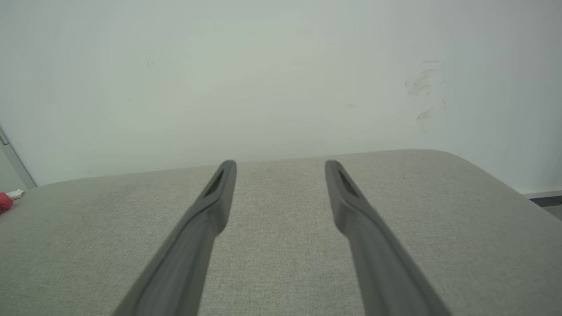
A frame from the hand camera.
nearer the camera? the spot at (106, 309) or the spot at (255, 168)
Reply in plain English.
The nearer one is the spot at (106, 309).

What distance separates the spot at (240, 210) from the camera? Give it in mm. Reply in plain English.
345 millimeters or so.

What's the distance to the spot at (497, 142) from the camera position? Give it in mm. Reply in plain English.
It's 663 millimeters away.

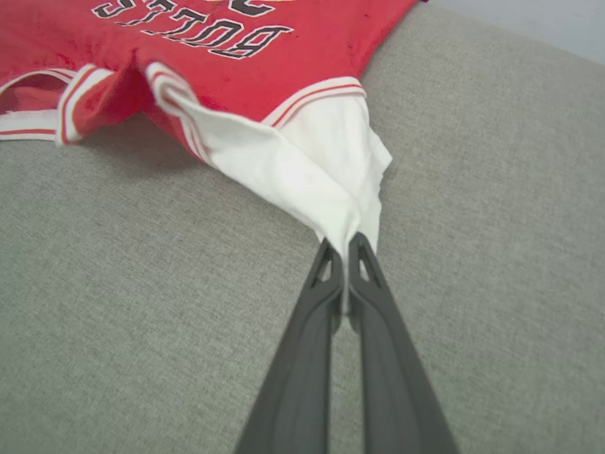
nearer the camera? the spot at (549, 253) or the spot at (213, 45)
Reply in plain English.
The nearer one is the spot at (549, 253).

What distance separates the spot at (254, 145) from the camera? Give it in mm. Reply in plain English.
161 millimeters or so.

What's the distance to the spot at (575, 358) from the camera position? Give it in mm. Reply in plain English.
It's 143 millimeters away.

